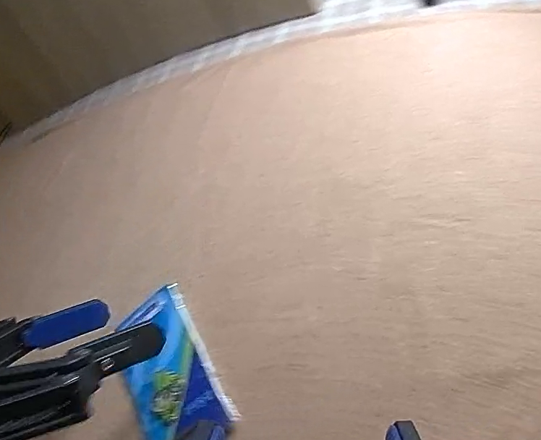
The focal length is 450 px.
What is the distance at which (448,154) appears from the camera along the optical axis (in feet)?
0.820

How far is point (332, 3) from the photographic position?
0.424m

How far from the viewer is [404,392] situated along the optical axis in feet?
0.610

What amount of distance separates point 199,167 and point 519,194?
23.2cm

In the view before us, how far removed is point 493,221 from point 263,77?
0.245m

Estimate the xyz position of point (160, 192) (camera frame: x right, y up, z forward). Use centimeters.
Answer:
(-8.9, 2.4, 35.7)

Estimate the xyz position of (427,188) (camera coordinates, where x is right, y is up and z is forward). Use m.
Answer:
(0.088, 0.020, 0.243)

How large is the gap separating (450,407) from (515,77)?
222 millimetres

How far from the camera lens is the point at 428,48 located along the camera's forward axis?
31.5 cm

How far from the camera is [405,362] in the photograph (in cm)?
19.4

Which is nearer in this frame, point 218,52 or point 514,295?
point 514,295

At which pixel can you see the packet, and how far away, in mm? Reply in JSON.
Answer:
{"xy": [174, 373], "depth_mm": 240}

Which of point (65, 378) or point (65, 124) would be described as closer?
point (65, 378)

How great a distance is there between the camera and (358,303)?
0.223 meters

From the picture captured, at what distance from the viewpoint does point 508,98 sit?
0.836 ft

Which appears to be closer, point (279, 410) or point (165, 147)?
point (279, 410)

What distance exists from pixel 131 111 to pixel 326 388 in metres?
0.385

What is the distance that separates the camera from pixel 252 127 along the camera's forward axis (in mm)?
348
